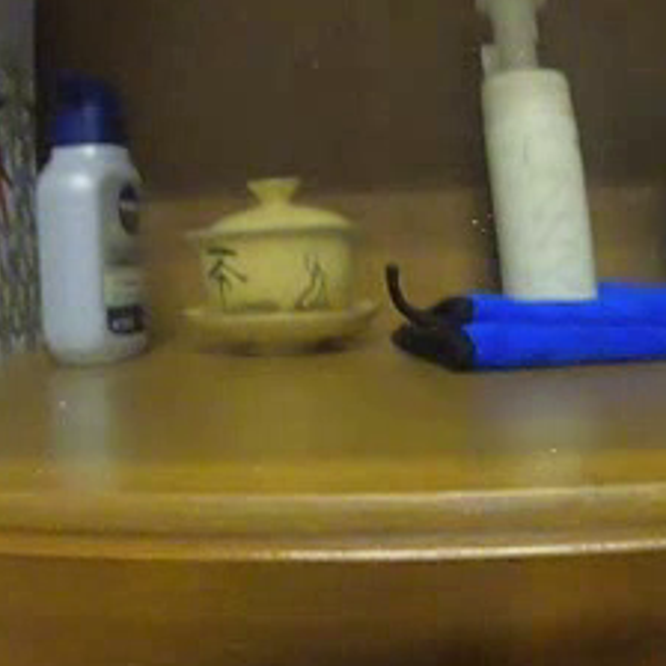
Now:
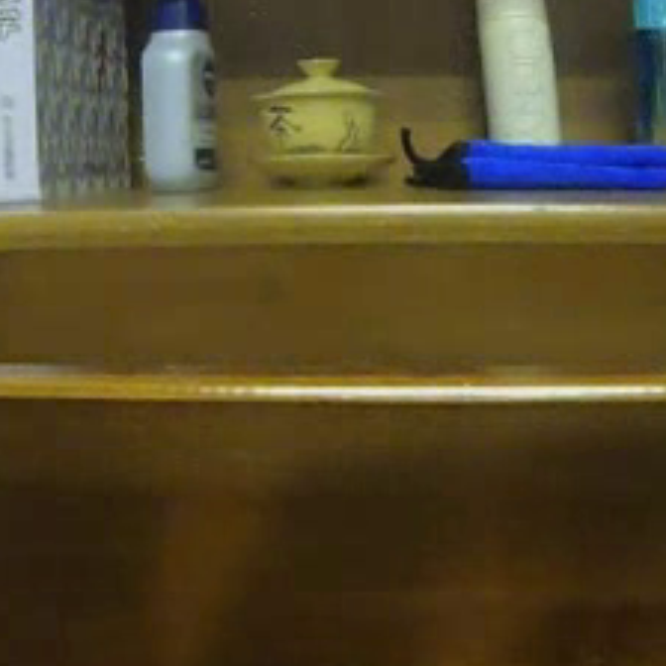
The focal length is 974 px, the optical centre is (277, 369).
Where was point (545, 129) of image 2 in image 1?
[575, 265]
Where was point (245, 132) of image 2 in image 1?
[180, 280]
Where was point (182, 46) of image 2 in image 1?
[91, 167]
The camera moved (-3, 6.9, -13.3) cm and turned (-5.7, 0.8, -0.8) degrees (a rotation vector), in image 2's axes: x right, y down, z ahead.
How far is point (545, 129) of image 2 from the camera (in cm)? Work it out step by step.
Match in image 1: (575, 265)
Lens distortion: too large to triangulate
Depth ~ 55.2 cm
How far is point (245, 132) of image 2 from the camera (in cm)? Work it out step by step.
Match in image 1: (180, 280)
Lens distortion: too large to triangulate
Depth ~ 65.3 cm
